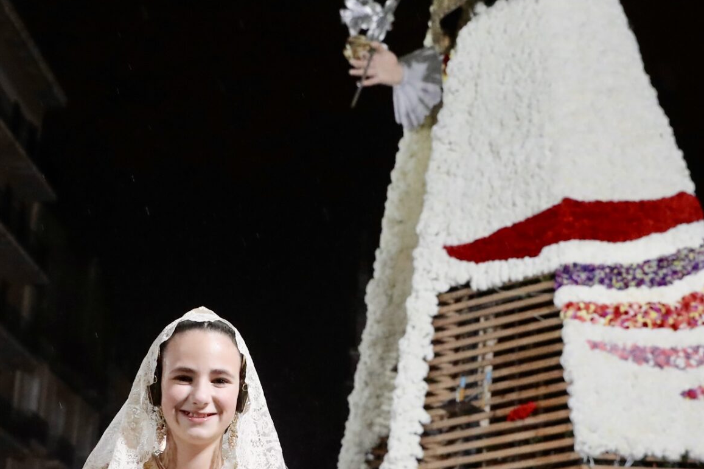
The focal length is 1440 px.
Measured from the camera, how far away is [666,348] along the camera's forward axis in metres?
9.64

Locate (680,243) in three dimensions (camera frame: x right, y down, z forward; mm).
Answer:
(2275, 59, 9905)

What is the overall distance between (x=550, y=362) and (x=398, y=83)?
8.73 feet

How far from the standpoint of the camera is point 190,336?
3.11 metres

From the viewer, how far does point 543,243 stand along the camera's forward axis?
9.96 metres

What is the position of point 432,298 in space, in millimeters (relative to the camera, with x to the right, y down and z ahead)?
(590, 470, 10434)

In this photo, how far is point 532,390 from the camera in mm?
9770

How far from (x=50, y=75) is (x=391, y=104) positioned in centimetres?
398

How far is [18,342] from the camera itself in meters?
17.3

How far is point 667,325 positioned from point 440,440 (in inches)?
69.7

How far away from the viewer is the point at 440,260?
1045 cm

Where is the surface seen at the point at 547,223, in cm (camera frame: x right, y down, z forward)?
(136, -8, 996)

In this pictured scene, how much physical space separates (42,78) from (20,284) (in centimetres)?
257

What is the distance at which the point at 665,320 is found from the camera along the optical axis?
9.74m

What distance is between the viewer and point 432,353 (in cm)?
1035

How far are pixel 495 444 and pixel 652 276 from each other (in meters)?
1.59

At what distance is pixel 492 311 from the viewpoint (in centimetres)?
1020
